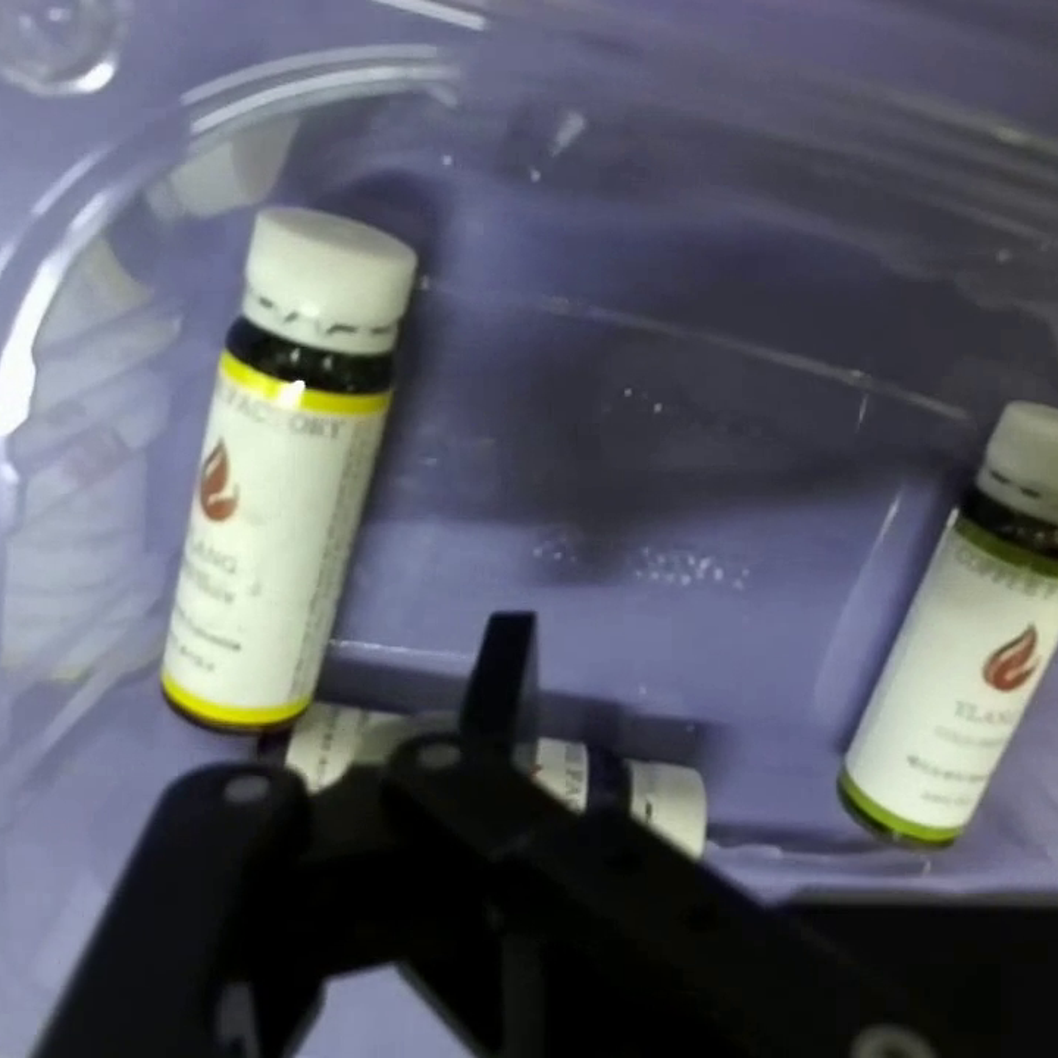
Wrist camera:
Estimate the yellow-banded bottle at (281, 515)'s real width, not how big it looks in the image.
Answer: 2.4 cm
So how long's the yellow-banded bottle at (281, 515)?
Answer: 8.2 cm
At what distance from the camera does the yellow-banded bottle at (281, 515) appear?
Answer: 15.8 cm
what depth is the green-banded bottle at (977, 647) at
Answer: 17.6 cm
